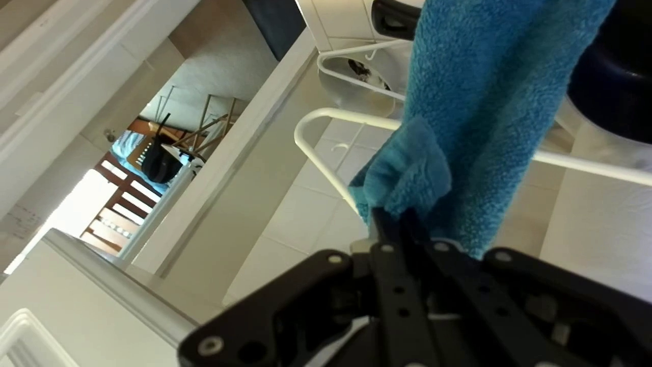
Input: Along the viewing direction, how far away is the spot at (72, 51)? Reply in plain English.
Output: 1.490 m, roughly.
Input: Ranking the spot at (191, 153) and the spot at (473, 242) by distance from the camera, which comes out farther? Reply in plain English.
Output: The farther one is the spot at (191, 153).
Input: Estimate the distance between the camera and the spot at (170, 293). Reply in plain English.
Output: Maybe 0.361 m.
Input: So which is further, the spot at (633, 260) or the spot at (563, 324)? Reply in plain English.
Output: The spot at (633, 260) is more distant.
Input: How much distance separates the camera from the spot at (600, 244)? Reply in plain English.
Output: That's 0.340 m.
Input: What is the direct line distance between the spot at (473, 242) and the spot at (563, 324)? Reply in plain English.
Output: Around 0.060 m, point to point.
